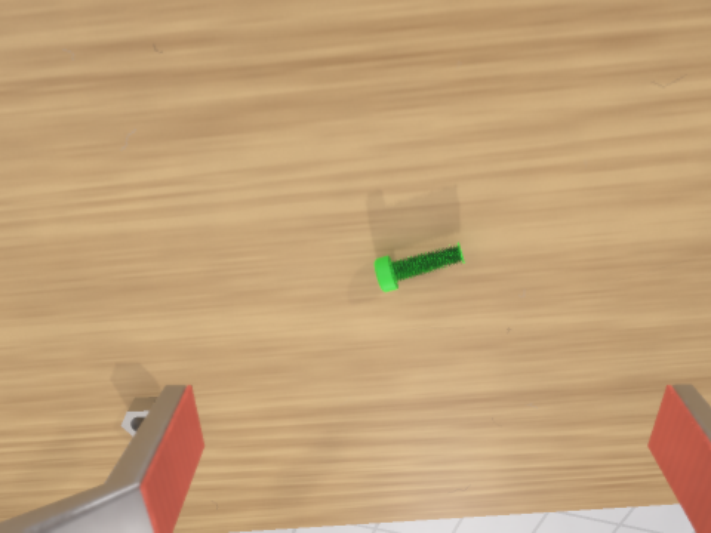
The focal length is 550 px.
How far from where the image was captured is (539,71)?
0.535ft

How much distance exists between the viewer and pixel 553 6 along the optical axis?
0.154 metres

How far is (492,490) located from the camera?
0.256 m

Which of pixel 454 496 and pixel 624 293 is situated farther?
pixel 454 496

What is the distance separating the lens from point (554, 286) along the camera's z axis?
20.0 cm

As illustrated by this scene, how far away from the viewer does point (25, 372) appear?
0.230 metres

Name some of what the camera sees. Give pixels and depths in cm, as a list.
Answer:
- bolt [414, 265]: 18.7 cm
- nut [135, 412]: 22.7 cm

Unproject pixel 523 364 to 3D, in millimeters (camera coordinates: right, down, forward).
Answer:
(68, 40, 218)

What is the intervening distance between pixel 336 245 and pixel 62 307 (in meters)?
0.108

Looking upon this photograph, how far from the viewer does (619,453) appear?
0.791 ft

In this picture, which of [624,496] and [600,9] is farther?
[624,496]

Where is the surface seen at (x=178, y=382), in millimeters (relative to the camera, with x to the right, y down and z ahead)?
(-73, 48, 230)

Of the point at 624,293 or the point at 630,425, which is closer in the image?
the point at 624,293

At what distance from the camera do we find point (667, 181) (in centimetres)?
17.8

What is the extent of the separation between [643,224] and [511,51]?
0.254 feet

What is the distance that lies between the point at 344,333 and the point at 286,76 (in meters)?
0.098

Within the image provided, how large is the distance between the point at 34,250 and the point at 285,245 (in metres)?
0.090

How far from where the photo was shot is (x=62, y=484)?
10.39 inches
